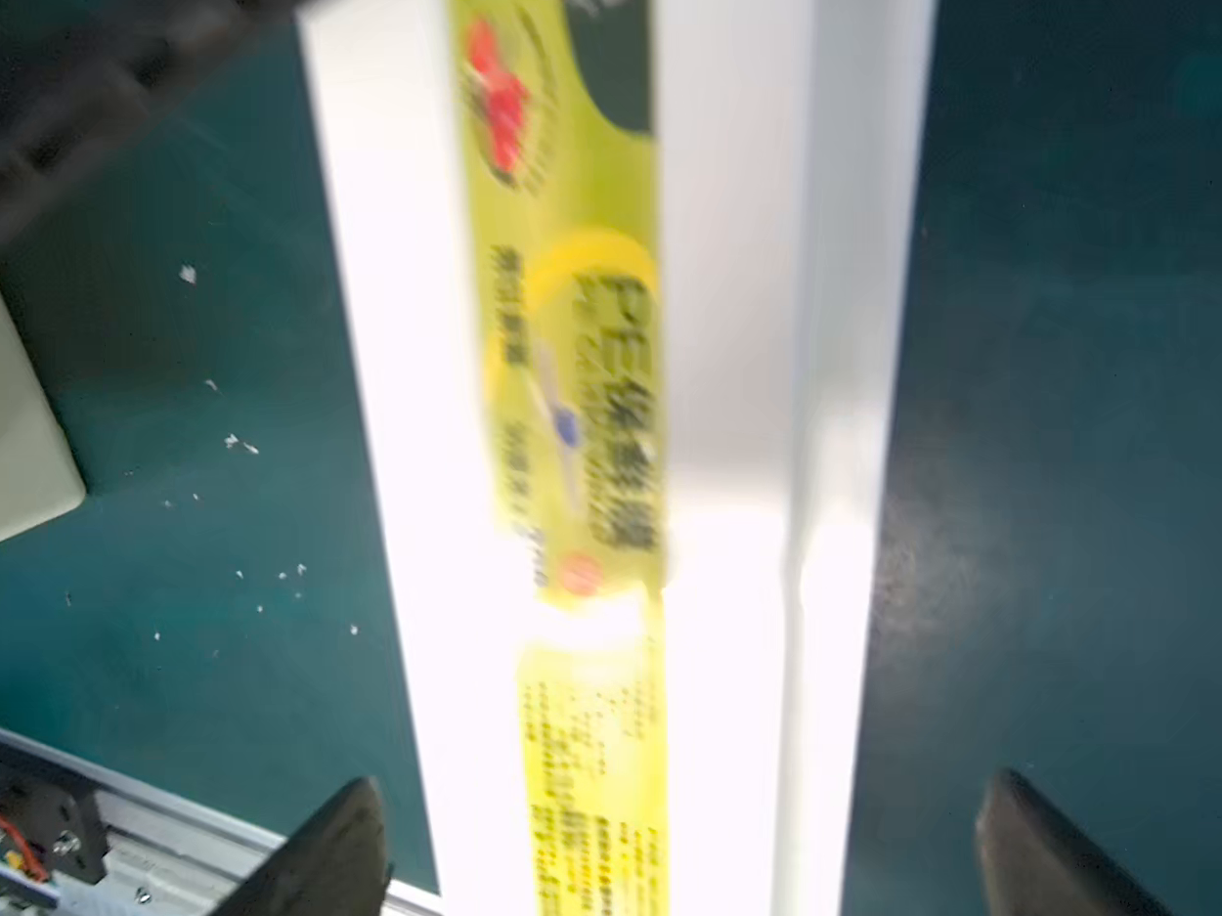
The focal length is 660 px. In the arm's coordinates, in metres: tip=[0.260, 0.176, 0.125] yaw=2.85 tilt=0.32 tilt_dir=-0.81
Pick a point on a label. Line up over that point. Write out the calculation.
Label: at (551, 39)
Going straight down, the gripper lands at: (775, 518)
Offset right in the image ≈ -0.029 m
Offset up in the image ≈ 0.103 m
Image right, in the arm's axes = (cos(yaw), sin(yaw)) = (cos(2.85), sin(2.85)) = (-0.958, 0.287)
Image up, in the arm's axes = (-sin(yaw), cos(yaw)) = (-0.287, -0.958)
Move = offset right × image right + offset up × image up = -0.029 × (-0.958, 0.287) + 0.103 × (-0.287, -0.958) = (-0.002, -0.107) m
New position = tip + move = (0.260, 0.176) + (-0.002, -0.107) = (0.258, 0.069) m
Length of the move = √((-0.002)² + (-0.107)²) = 0.107 m
Lined up before the move (within 0.02 m)? 0.107 ≥ 0.02, so no
